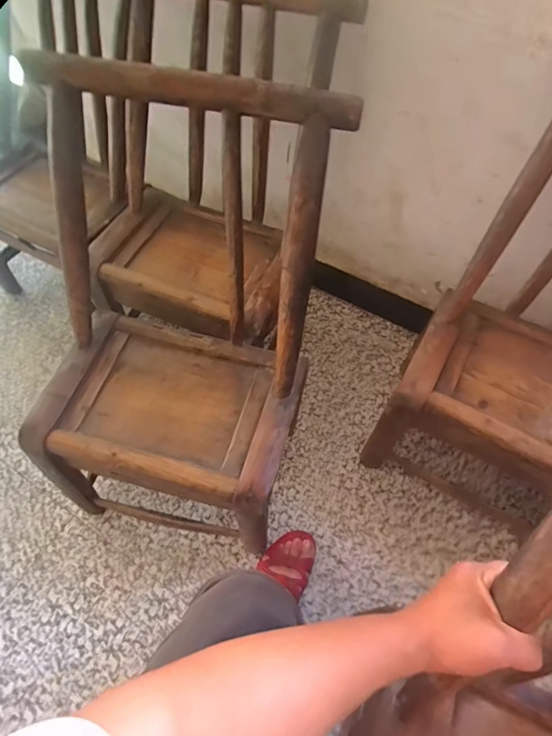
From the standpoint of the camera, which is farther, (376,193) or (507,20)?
(376,193)

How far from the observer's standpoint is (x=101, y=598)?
775mm

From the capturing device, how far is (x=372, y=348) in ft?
3.420

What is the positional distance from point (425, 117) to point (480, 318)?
1.187 feet

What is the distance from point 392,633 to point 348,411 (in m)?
0.656

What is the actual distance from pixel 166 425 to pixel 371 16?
2.380ft

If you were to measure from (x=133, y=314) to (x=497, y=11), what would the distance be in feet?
2.899

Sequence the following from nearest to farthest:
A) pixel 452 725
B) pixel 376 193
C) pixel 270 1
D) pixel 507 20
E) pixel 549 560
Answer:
1. pixel 549 560
2. pixel 452 725
3. pixel 507 20
4. pixel 270 1
5. pixel 376 193

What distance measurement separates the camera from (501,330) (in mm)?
715

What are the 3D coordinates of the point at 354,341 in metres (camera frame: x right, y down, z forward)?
(0.202, -0.068, 1.057)

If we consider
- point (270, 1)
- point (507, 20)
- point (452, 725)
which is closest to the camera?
point (452, 725)

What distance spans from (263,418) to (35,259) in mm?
1036

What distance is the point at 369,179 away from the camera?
85.9cm

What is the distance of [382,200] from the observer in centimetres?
86.4

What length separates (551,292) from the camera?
781 mm

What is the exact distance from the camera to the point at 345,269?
104.6 centimetres

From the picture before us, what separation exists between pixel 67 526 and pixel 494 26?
1.112 metres

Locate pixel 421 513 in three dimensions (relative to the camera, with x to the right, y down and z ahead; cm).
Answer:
(29.5, 29.5, 83.2)

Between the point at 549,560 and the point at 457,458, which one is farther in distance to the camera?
the point at 457,458

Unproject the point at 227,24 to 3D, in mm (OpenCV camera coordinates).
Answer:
(-77, -551, 661)

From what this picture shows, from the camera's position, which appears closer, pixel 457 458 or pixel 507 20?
pixel 507 20

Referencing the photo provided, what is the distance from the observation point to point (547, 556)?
284 millimetres

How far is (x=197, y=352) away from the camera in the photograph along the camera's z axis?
691 mm
